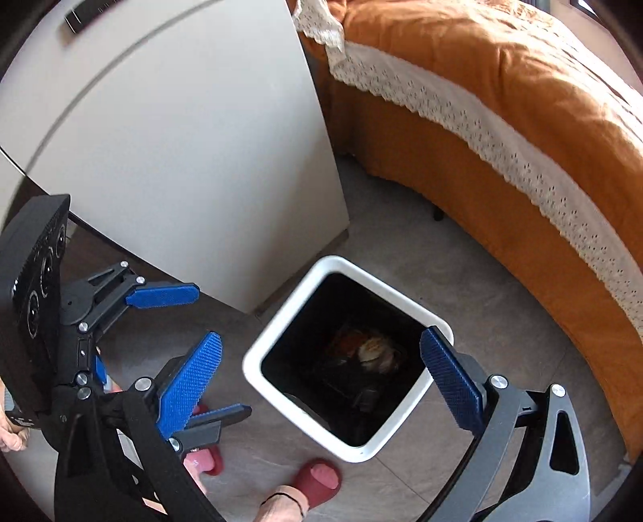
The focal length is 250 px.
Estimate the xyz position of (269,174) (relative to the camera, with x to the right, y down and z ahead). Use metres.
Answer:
(-0.075, -0.129, 0.335)

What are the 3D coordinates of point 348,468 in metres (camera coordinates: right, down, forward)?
(0.065, 0.487, 0.434)

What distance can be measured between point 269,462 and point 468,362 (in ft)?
2.127

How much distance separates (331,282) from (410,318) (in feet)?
0.399

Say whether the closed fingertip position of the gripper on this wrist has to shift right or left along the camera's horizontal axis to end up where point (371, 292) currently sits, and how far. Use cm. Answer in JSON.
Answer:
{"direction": "right", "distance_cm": 6.4}

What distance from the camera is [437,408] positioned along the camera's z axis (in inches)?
17.80

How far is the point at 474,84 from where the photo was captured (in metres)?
0.211

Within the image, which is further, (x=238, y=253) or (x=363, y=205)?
(x=363, y=205)

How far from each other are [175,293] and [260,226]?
0.252 meters

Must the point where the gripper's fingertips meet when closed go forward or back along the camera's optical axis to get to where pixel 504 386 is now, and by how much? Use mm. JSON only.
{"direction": "back", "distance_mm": 71}

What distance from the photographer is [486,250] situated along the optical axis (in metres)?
0.565

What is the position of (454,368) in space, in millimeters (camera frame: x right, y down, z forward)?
(48, 38, 74)

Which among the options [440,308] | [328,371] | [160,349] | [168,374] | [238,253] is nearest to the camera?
[168,374]

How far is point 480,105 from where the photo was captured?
22.8cm

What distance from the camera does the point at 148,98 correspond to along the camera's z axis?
0.154 metres

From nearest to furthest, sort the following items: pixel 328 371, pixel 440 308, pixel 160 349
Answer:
1. pixel 328 371
2. pixel 440 308
3. pixel 160 349

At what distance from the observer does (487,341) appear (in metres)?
0.479

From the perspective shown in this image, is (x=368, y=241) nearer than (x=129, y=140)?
No

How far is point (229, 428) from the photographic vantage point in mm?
526

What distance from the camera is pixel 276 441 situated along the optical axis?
496 millimetres

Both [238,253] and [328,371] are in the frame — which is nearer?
[238,253]

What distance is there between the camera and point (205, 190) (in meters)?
0.281

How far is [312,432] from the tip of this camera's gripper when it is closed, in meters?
0.203

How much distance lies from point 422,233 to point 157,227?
611 millimetres

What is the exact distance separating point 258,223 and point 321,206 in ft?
0.454

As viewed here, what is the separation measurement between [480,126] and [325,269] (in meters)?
0.307

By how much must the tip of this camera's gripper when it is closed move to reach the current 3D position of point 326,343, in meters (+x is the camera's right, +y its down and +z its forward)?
(0.011, 0.132, 0.374)
